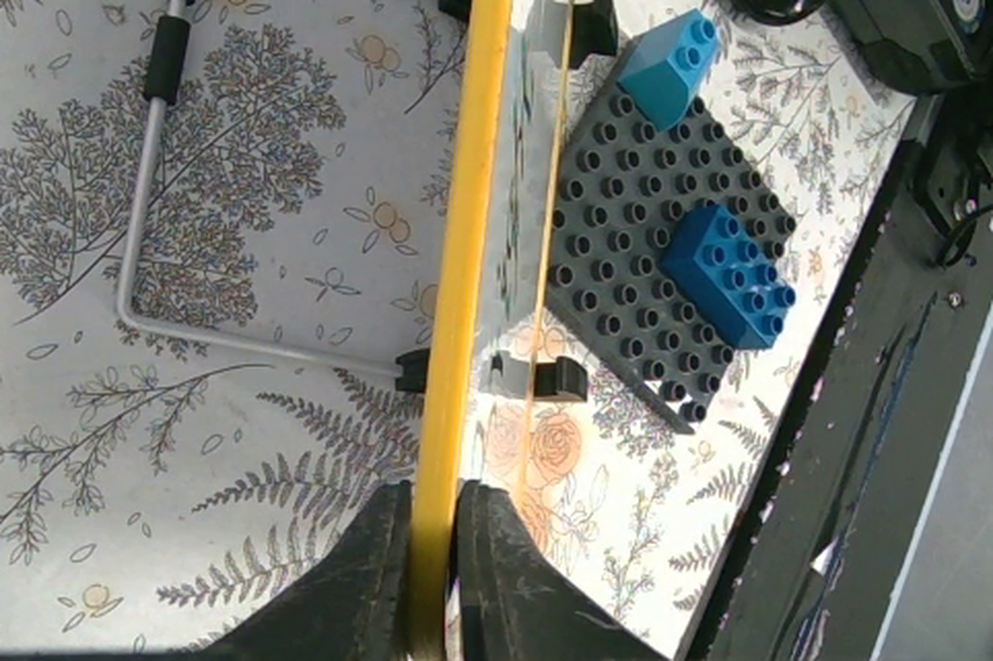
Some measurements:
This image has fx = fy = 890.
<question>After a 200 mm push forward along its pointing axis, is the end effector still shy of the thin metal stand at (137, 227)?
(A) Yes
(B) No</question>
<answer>(B)</answer>
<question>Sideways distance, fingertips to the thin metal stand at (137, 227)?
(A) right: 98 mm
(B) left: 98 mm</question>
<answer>(B)</answer>
